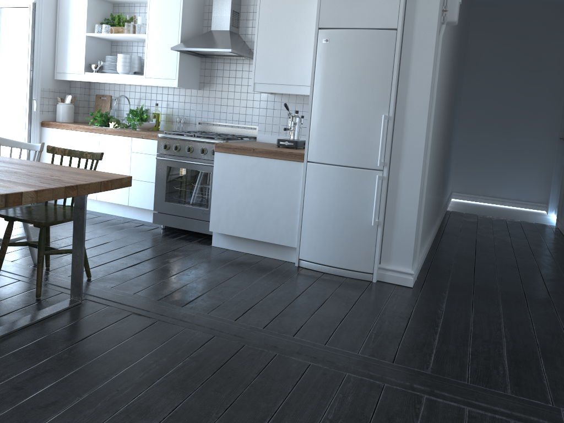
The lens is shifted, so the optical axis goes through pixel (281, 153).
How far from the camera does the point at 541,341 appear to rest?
8.99 ft

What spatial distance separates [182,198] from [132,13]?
2246 mm

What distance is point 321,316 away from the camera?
9.32 ft

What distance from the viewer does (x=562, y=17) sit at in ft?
23.7

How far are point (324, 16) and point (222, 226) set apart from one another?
184cm

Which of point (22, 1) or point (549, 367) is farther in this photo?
point (22, 1)

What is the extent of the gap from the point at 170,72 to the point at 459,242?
3.35m

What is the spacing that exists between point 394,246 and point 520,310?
0.90 m

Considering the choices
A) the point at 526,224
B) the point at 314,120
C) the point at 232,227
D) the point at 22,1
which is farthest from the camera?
the point at 526,224

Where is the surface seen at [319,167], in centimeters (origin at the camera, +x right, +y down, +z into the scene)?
(28, 10, 362)

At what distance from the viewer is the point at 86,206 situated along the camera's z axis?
8.89 feet

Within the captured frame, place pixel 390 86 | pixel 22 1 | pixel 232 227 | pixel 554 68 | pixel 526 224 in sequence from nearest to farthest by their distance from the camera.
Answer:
pixel 390 86, pixel 232 227, pixel 22 1, pixel 526 224, pixel 554 68

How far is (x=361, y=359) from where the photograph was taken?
237cm

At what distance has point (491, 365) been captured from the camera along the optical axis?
2412 mm

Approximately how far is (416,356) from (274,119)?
2.57 meters

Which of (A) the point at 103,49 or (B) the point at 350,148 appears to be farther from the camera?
(A) the point at 103,49

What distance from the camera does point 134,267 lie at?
343 centimetres

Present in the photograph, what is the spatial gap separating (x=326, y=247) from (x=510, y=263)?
1.85m

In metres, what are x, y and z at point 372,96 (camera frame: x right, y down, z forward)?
(0.64, -0.41, 3.44)

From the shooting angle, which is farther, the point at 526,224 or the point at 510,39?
the point at 510,39

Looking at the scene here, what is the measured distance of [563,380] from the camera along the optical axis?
91.4 inches

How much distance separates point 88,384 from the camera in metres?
1.98

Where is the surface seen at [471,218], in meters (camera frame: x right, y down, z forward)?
(2.46, 0.85, 6.30)
